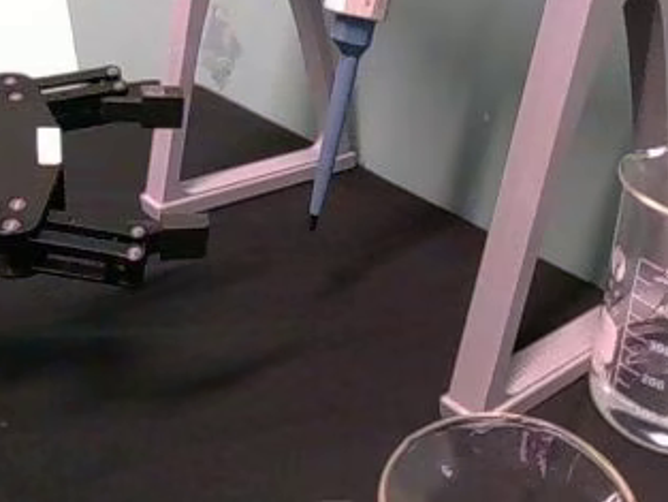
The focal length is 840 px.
Determine whether point 205,389 is positioned at a distance of less than 60 centimetres from the camera.
A: No
B: Yes

B: Yes

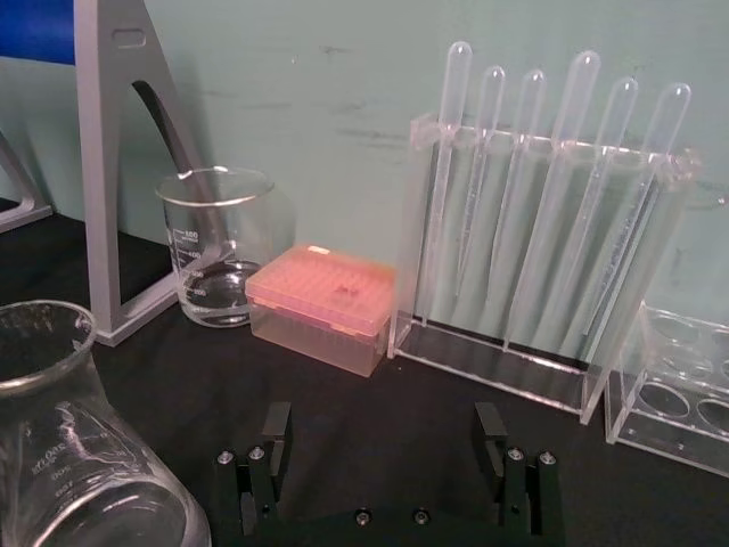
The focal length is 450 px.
Determine whether point 175,213 is positioned at a distance of less than 20 centimetres from the camera.
A: No
B: Yes

A: No

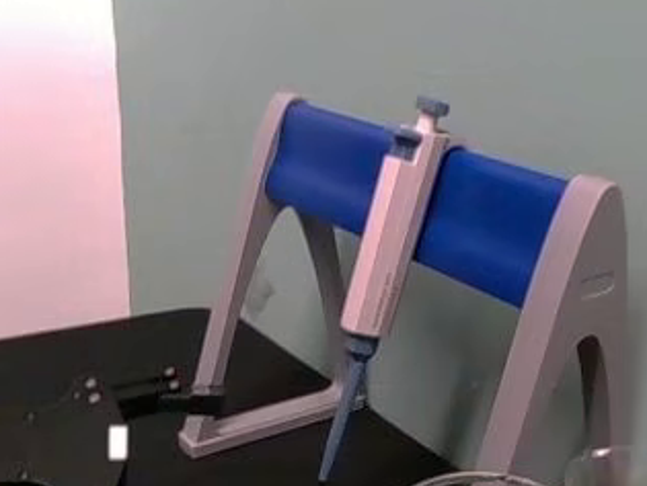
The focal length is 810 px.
Determine whether point 442,464 is positioned at a distance of less than 89 centimetres from the camera.
A: Yes
B: No

A: Yes

